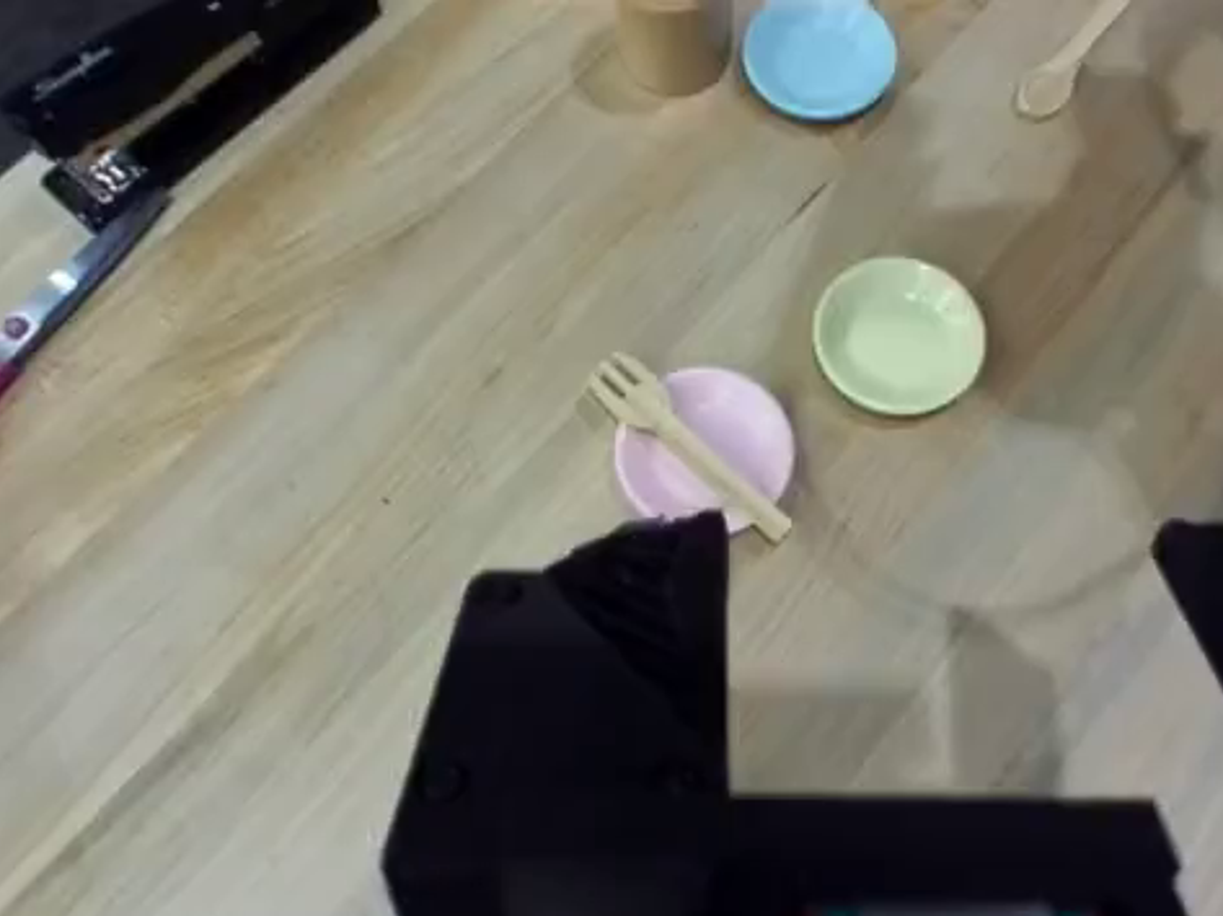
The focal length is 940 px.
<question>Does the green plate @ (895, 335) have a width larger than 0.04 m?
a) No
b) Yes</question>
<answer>b)</answer>
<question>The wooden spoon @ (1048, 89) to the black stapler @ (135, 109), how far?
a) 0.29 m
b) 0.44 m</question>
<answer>b)</answer>
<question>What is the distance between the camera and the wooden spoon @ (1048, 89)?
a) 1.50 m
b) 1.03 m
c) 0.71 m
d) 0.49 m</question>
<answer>d)</answer>
